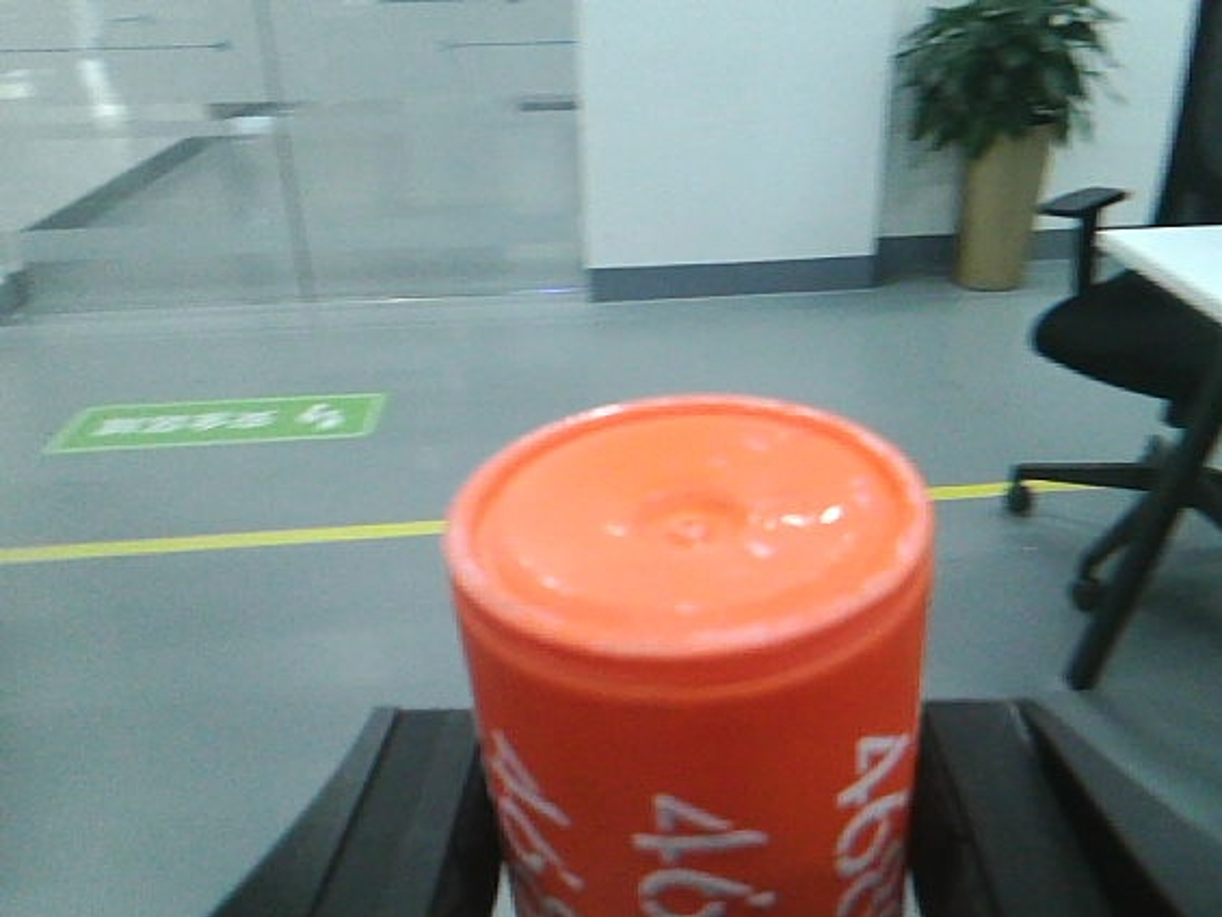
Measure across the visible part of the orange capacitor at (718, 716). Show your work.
True span ≈ 3.8 cm
Edge pixels: (476, 716), (920, 716)
Span in the image = 920 - 476 = 444 px
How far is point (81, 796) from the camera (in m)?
1.50
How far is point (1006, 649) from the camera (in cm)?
179.4
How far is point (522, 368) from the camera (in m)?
2.94
